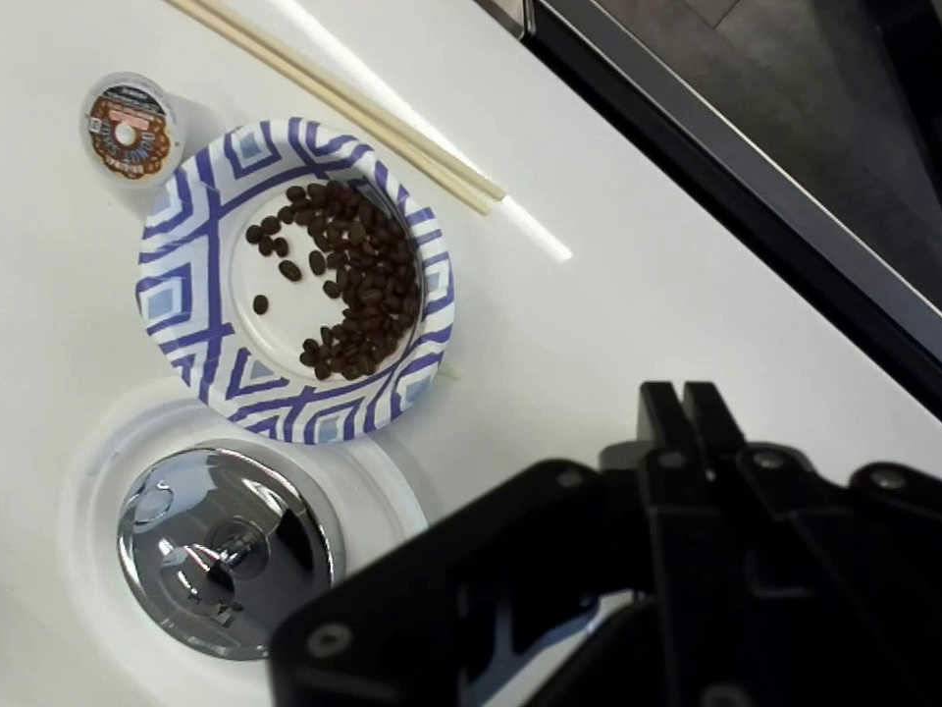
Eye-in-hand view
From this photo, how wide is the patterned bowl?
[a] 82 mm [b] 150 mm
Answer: b
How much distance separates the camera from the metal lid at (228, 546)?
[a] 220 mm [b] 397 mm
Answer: b
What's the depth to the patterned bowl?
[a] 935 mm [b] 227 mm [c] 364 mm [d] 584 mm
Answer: c
